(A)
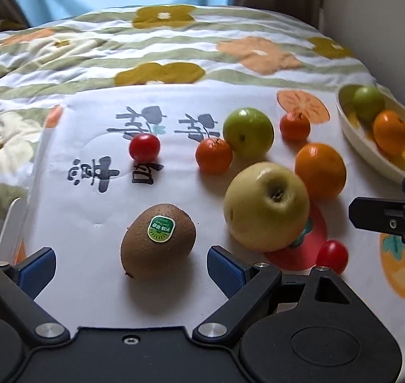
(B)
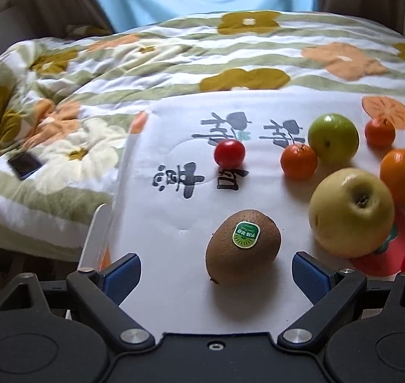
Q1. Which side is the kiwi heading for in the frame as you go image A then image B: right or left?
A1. right

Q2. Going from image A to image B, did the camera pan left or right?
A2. left

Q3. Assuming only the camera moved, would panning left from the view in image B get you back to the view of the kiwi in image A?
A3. no

